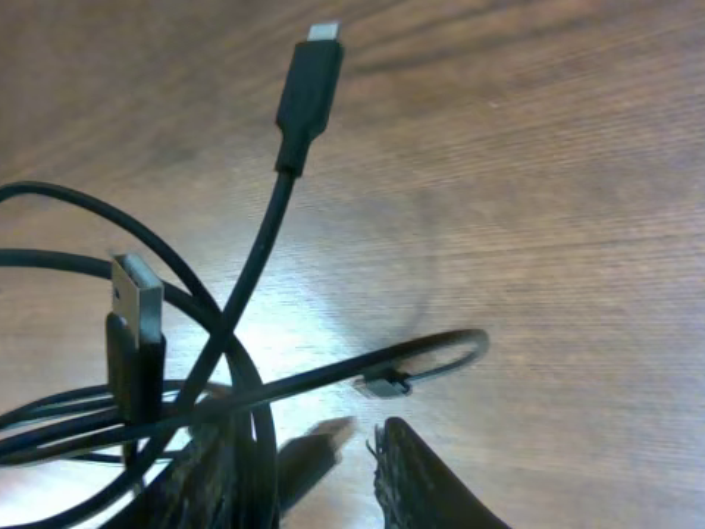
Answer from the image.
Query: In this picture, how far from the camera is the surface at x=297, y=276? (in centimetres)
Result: 22.3 cm
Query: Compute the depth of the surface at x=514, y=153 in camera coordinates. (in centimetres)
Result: 16.7 cm
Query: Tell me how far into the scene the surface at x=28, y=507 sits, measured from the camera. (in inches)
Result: 19.3 in
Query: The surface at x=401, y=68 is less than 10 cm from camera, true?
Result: no
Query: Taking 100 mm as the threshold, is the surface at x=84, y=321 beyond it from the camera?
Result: yes
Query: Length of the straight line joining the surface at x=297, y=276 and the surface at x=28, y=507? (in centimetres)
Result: 49.7 cm
